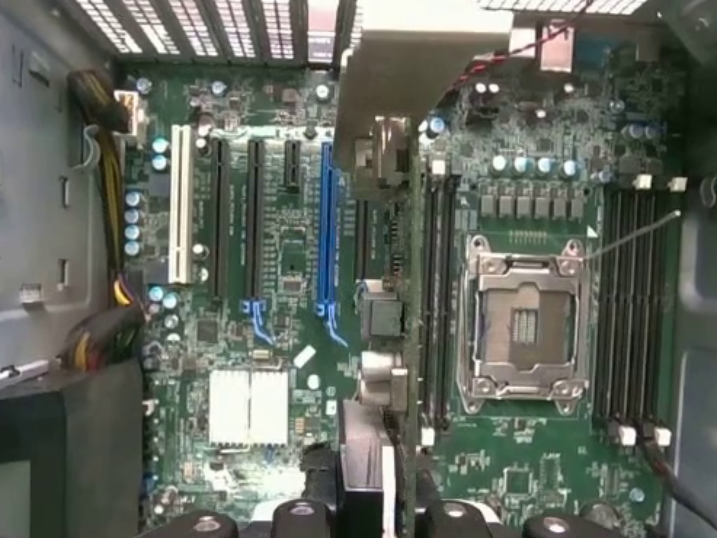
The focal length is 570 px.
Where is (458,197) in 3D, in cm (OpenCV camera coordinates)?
(5.7, -4.1, 33.4)

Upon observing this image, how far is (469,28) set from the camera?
0.088m

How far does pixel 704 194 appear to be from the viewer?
12.91 inches

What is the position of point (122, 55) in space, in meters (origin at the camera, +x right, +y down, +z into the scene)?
(-0.129, -0.116, 0.312)

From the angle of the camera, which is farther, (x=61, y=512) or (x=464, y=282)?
(x=464, y=282)

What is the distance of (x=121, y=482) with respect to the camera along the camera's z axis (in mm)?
267

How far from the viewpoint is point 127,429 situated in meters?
0.275

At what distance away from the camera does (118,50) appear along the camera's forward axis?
0.993ft

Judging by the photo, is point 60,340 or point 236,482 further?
point 236,482

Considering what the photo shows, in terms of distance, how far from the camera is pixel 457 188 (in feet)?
1.077

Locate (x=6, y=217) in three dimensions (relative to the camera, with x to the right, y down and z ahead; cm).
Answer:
(-13.3, -2.0, 21.1)

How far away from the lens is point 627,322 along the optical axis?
34.0 cm

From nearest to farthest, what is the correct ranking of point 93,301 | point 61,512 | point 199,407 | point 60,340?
point 61,512, point 60,340, point 93,301, point 199,407

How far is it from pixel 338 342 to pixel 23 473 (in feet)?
0.570

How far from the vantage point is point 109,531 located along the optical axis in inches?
9.97

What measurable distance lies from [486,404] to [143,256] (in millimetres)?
215

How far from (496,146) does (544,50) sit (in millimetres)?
55

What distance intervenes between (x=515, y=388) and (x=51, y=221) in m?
0.259

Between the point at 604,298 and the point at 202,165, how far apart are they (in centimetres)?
24.2

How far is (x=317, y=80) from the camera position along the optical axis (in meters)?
0.330

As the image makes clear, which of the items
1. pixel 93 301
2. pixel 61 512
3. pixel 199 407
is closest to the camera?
pixel 61 512

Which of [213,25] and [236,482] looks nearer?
[213,25]

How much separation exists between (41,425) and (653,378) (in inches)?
12.58
